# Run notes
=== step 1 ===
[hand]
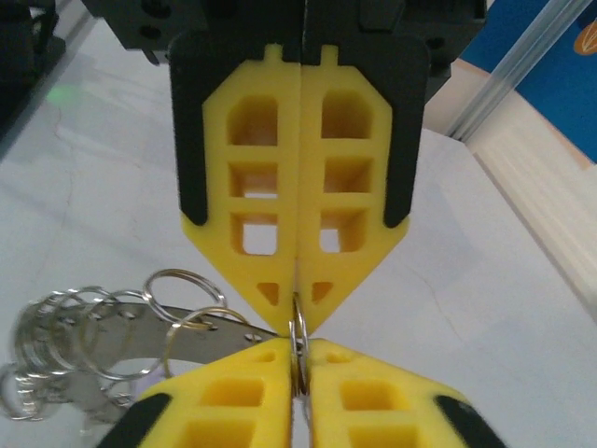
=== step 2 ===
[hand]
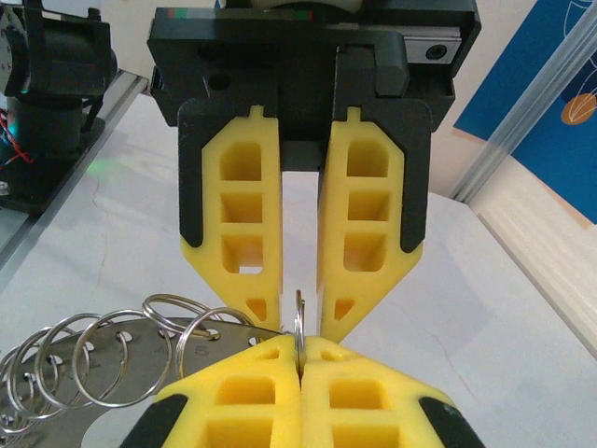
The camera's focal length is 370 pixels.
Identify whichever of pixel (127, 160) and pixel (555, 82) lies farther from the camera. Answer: That's pixel (555, 82).
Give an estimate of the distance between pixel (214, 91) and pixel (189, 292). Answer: Just about 258 millimetres.
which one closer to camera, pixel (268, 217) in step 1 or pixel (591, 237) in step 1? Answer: Pixel (268, 217) in step 1 is closer.
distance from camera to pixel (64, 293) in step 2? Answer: Close to 277 millimetres.
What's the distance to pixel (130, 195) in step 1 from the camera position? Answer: About 314 millimetres from the camera.
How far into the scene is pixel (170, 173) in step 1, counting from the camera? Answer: It's roughly 353 millimetres from the lens.
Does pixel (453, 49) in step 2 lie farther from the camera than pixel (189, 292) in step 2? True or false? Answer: False.
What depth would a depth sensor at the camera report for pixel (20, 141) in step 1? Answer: The depth is 304 millimetres.
